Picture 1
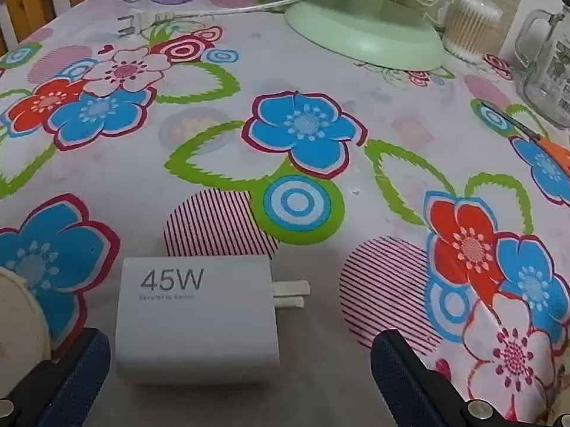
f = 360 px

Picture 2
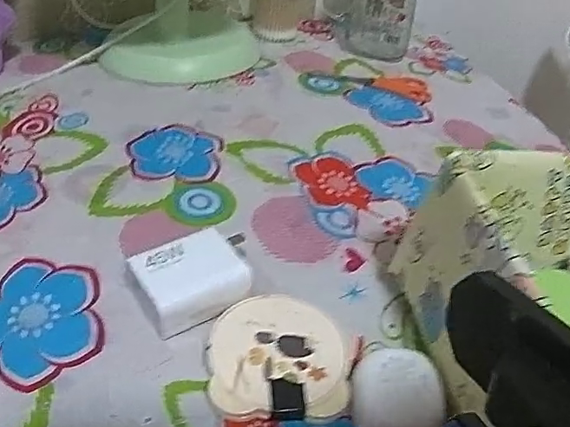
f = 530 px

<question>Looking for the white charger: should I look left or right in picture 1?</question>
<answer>left</answer>
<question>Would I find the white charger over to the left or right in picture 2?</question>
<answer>left</answer>
